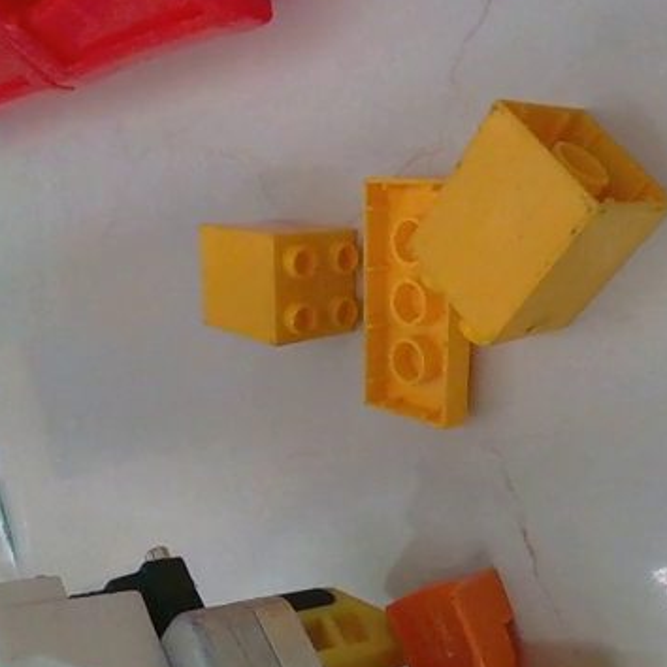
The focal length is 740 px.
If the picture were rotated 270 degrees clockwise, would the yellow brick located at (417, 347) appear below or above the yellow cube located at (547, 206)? below
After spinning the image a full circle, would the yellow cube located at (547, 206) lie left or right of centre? right
